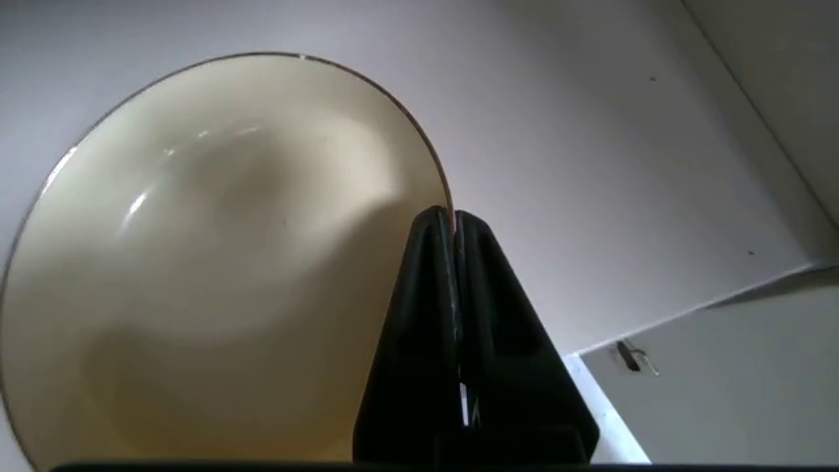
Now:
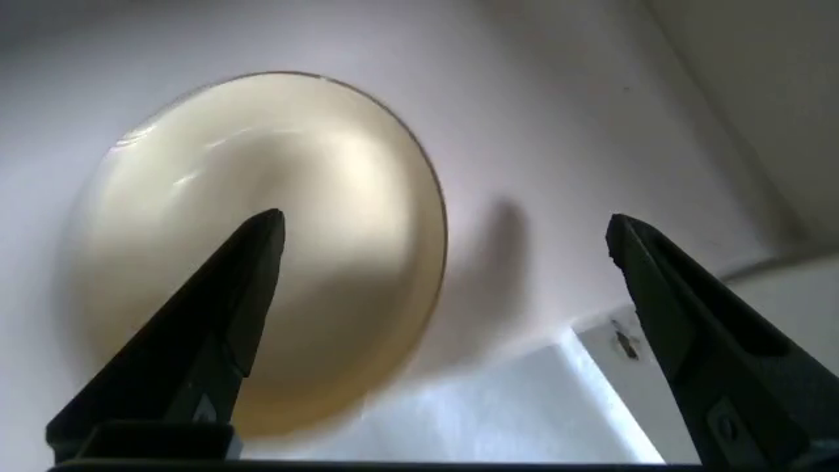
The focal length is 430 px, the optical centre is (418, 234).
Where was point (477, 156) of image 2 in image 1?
[479, 148]
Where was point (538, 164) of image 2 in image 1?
[547, 158]
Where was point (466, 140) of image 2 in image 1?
[465, 130]
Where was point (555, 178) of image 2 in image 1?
[566, 175]
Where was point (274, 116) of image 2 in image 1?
[246, 95]
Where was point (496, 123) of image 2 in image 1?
[500, 112]
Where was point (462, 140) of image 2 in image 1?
[461, 130]
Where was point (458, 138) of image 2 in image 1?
[457, 127]
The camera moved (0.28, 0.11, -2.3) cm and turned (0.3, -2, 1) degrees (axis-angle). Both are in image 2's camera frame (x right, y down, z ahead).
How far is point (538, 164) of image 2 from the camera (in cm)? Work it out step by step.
In image 1: (547, 158)
Lens distortion: small
Without the rotation = (547, 158) rotated by (-0.3, 2, -1) degrees = (562, 157)
Parallax in x = 562 − 538 = 24 px
Pixels from centre = 562 − 418 = 144 px
Depth = (focal length × move right − pixels from centre × move ahead) ÷ parallax = (430 × 0.28 − 144 × (-2.3)) ÷ 24 = (120.4 − (-331.2)) ÷ 24 = 451.6 ÷ 24 = 18.8 cm
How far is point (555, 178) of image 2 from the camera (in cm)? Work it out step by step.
In image 1: (566, 175)
Lens distortion: small
Without the rotation = (566, 175) rotated by (-0.3, 2, -1) degrees = (582, 174)
Parallax in x = 582 − 555 = 27 px
Pixels from centre = 582 − 418 = 164 px
Depth = (focal length × move right − pixels from centre × move ahead) ÷ parallax = (430 × 0.28 − 164 × (-2.3)) ÷ 27 = (120.4 − (-377.2)) ÷ 27 = 497.6 ÷ 27 = 18.4 cm
